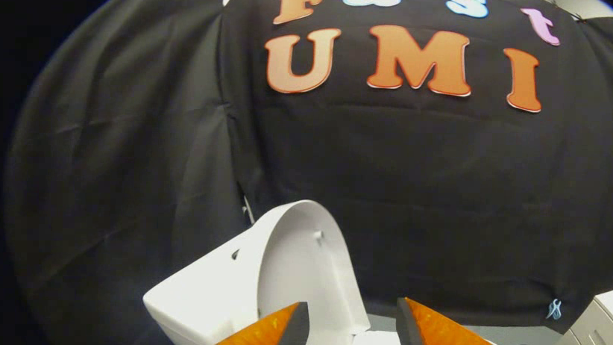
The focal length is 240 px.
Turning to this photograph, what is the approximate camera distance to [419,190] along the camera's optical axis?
0.859m

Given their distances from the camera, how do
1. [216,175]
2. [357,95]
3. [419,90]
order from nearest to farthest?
[419,90] → [357,95] → [216,175]

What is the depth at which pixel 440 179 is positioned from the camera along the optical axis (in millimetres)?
822

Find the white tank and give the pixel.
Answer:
(200, 296)

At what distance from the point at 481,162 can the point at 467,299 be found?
29.13 inches

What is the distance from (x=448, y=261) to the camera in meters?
0.834

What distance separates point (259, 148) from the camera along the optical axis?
1.160 metres

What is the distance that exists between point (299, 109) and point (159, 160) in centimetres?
63.5

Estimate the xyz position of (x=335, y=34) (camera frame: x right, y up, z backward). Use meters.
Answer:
(0.083, 0.692, -0.898)

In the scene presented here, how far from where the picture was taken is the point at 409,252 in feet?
2.970

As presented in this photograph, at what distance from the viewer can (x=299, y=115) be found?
1.020 m

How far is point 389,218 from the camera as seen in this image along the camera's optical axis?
36.31 inches

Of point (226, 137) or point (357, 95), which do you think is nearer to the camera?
point (357, 95)

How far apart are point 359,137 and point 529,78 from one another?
808 mm

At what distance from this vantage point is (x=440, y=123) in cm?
79.9

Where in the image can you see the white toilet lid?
(309, 266)

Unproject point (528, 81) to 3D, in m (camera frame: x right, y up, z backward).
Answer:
(0.840, 0.488, -0.612)

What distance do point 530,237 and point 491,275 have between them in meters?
0.273

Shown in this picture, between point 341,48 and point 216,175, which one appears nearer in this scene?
point 341,48
